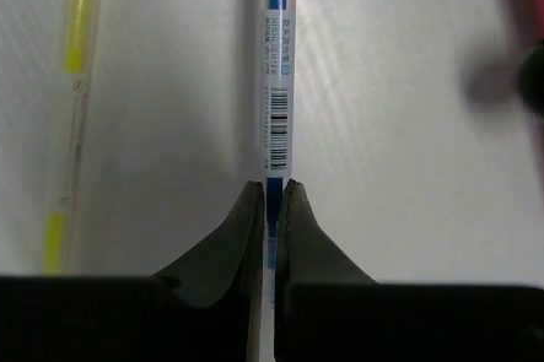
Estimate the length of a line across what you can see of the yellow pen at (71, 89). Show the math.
Actual span ≈ 1.1 cm
Endpoints: (56, 88), (89, 91)
Span in pixels = √((89 − 56)² + (91 − 88)²) = 33 px
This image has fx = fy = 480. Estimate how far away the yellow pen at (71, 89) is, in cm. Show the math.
Distance = focal length × actual span ÷ span in pixels = 480 × 1.1 ÷ 33 = 16.0 cm
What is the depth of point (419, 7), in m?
0.175
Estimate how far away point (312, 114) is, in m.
0.177
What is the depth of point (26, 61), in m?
0.158
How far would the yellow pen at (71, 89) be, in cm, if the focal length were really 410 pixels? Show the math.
Distance = focal length × actual span ÷ span in pixels = 410 × 1.1 ÷ 33 = 13.7 cm
